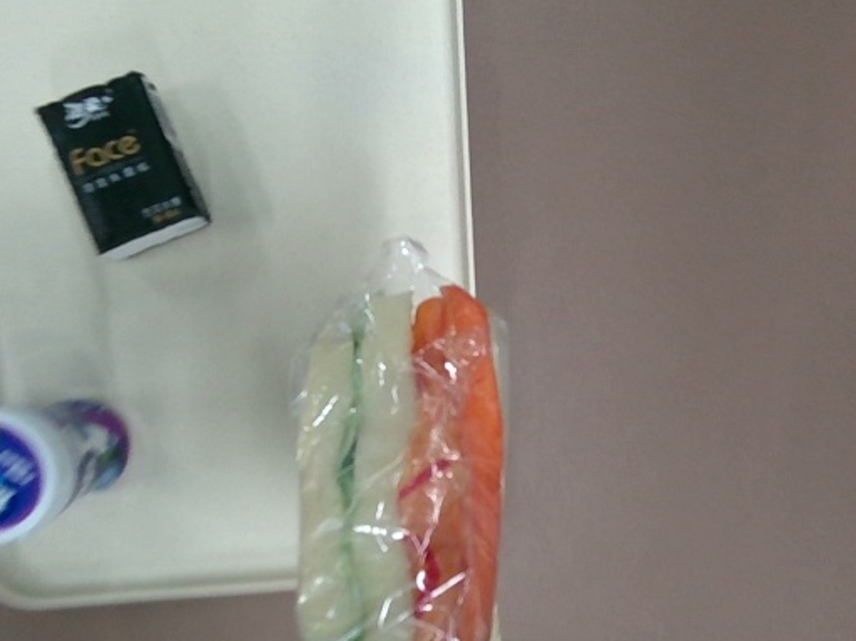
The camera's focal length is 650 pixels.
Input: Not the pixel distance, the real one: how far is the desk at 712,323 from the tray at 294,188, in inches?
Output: 9.6
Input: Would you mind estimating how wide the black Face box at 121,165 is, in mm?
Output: 51
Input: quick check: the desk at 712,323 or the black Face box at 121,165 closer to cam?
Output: black Face box
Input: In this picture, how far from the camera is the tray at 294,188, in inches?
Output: 13.4
